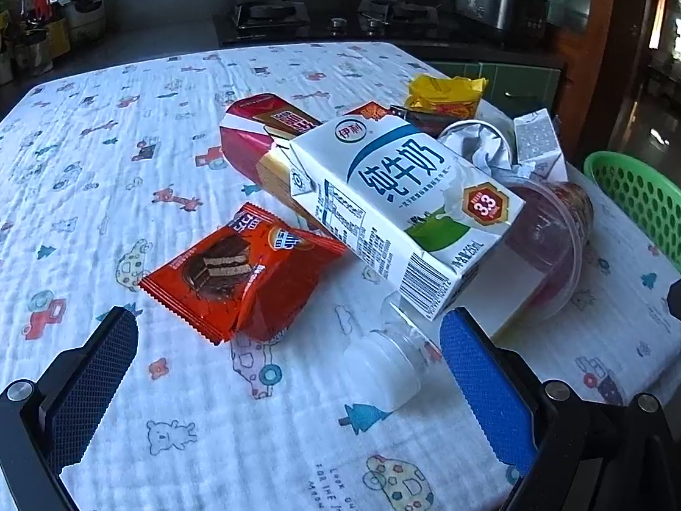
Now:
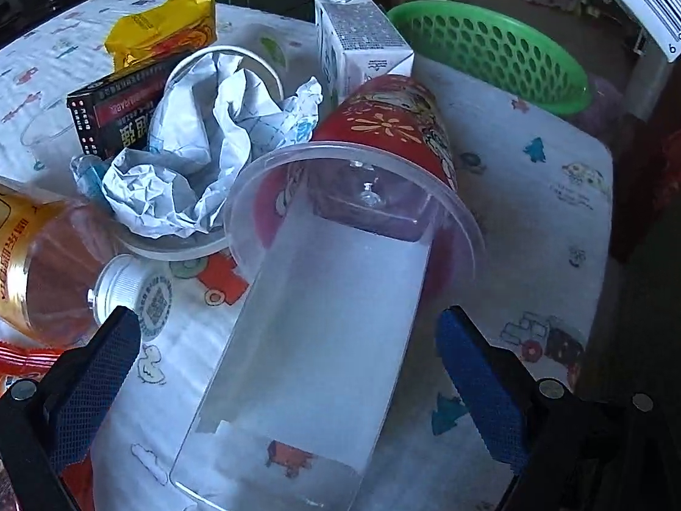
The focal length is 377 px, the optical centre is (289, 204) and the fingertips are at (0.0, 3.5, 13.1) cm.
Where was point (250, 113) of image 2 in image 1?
[495, 163]
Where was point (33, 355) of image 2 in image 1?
[300, 231]
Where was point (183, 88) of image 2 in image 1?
[458, 137]
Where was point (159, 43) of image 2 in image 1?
[441, 104]
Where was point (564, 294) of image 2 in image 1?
[624, 363]
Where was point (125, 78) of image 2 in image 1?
[413, 114]
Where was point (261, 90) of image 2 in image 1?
[505, 154]
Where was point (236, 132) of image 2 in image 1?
[486, 169]
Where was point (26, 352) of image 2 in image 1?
[292, 229]
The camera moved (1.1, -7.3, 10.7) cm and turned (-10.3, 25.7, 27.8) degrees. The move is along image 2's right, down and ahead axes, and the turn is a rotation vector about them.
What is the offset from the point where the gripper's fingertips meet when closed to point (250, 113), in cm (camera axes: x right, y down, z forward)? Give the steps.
Match in image 1: (495, 163)
Lens distortion: too large to triangulate
Estimated depth ~ 14.5 cm
Right of the camera = (x - centre x) * depth / focal length = (250 - 289) * 14.5 / 377 = -1.5 cm
Down from the camera = (y - centre y) * depth / focal length = (113 - 204) * 14.5 / 377 = -3.5 cm
From the fingertips = (right, down, depth) - fingertips = (-1.5, -3.5, 14.5) - (0.0, 3.5, 13.1) = (-1.5, -7.0, 1.4) cm
Between the fingers? no
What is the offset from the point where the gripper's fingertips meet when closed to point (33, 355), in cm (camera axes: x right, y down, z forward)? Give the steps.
Match in image 1: (300, 231)
Lens distortion: too large to triangulate
Estimated depth ~ 13.6 cm
Right of the camera ~ -12.0 cm
Down from the camera ~ 7.1 cm
From the fingertips = (right, down, depth) - fingertips = (-12.0, 7.1, 13.6) - (0.0, 3.5, 13.1) = (-12.0, 3.6, 0.5) cm
Between the fingers? no
